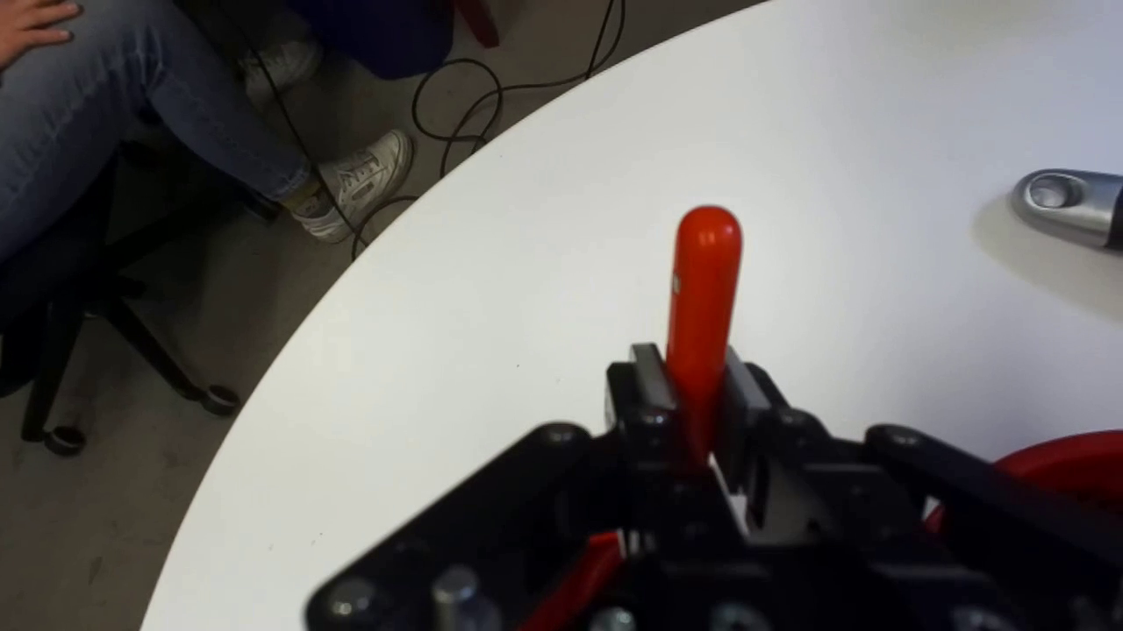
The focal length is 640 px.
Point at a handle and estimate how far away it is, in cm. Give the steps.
Pixel: (708, 280)
Endpoints: (668, 330), (728, 336)
Apparent size = √((728 − 668)² + (336 − 330)²) = 60 px
Actual size ≈ 1.3 cm
Depth = focal length × actual size / apparent size = 640 × 1.3 / 60 = 13.9 cm
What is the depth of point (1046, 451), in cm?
21.4
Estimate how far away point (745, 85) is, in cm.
33.0
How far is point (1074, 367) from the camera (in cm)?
26.1
